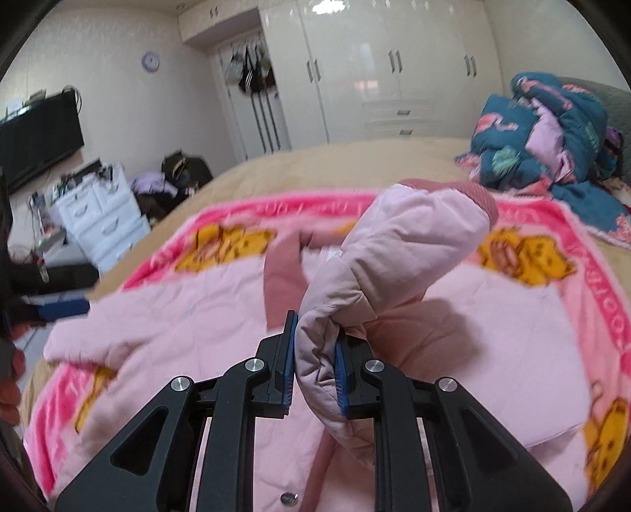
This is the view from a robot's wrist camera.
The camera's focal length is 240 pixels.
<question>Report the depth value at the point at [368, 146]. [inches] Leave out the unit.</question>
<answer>48.0</answer>
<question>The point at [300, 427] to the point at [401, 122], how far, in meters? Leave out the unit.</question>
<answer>2.536</answer>
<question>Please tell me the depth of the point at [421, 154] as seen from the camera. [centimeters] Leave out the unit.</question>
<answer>94.4</answer>
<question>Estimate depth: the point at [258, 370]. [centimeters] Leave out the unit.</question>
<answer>7.2</answer>
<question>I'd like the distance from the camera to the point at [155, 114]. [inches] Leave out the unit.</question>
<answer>65.1</answer>
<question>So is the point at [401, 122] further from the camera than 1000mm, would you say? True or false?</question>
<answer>True</answer>
